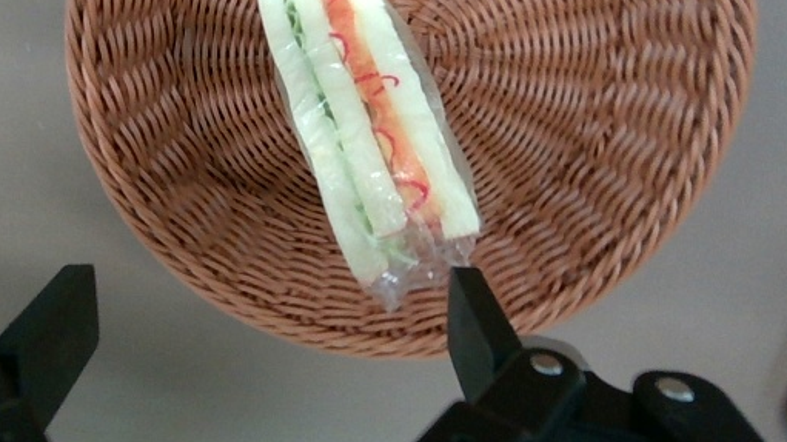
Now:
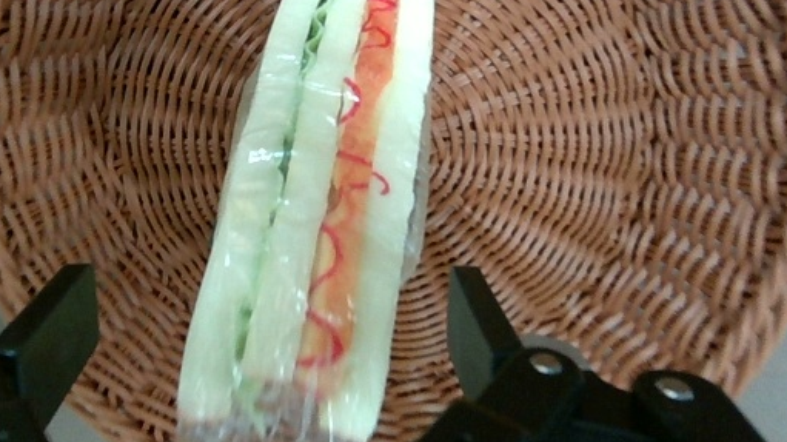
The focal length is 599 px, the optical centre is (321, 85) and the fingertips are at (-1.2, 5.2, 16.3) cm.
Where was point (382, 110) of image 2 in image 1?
[363, 35]
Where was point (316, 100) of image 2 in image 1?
[320, 60]
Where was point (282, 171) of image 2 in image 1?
[329, 115]
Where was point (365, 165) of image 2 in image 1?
[375, 76]
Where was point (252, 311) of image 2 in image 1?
[362, 204]
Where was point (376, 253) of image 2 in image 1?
[413, 121]
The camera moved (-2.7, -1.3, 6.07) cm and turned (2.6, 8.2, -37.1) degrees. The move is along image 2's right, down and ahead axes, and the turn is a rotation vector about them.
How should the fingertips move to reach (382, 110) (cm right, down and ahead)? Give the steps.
In image 1: (363, 35)
Lens distortion: small
Without the rotation = (363, 35) rotated by (-2.6, -8.2, 37.1) degrees = (296, 69)
Shift in x = 296 − 382 = -86 px
Pixels from centre = 296 − 321 = -25 px
Depth = (focal length × move right − pixels from centre × move ahead) / shift = (599 × (-2.7) − (-25) × 6.07) / (-86) = (-1617.3 − (-151.75)) / (-86) = -1465.55 / (-86) = 17.0 cm
Right of the camera = (x − centre x) × depth / focal length = (382 − 321) × 17.0 / 599 = 1.7 cm
Down from the camera = (y − centre y) × depth / focal length = (110 − 85) × 17.0 / 599 = 0.7 cm
Offset = (right, down, depth) − fingertips = (1.7, 0.7, 17.0) − (-1.2, 5.2, 16.3) = (2.9, -4.5, 0.7) cm
If I closed now, would that point be between the fingertips? no
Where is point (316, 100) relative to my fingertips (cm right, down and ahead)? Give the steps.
In image 1: (320, 60)
Lens distortion: small
Without the rotation = (320, 60) rotated by (-2.6, -8.2, 37.1) degrees = (247, 63)
Shift in x = 247 − 316 = -69 px
Pixels from centre = 247 − 321 = -74 px
Depth = (focal length × move right − pixels from centre × move ahead) / shift = (599 × (-2.7) − (-74) × 6.07) / (-69) = (-1617.3 − (-449.18)) / (-69) = -1168.12 / (-69) = 16.9 cm
Right of the camera = (x − centre x) × depth / focal length = (316 − 321) × 16.9 / 599 = -0.1 cm
Down from the camera = (y − centre y) × depth / focal length = (100 − 85) × 16.9 / 599 = 0.4 cm
Offset = (right, down, depth) − fingertips = (-0.1, 0.4, 16.9) − (-1.2, 5.2, 16.3) = (1.1, -4.8, 0.6) cm
If I closed now, would that point be between the fingertips? no
